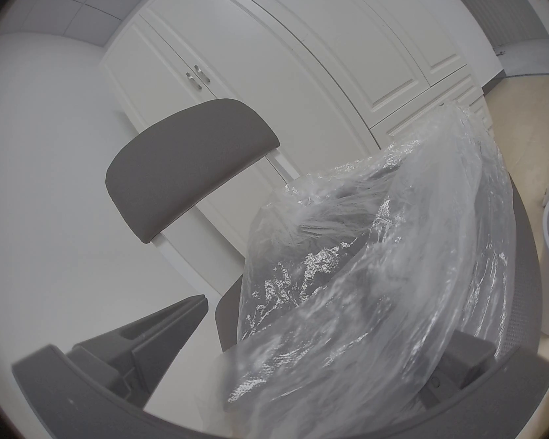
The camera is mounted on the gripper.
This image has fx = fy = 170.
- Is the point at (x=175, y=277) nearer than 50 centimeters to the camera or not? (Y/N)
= N
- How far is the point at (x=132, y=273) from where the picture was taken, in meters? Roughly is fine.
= 0.55
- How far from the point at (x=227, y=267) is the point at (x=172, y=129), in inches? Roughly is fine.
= 32
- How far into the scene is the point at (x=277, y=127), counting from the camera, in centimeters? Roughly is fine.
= 60
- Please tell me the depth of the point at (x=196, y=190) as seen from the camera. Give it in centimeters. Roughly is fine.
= 31
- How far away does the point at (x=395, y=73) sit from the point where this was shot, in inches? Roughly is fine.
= 18
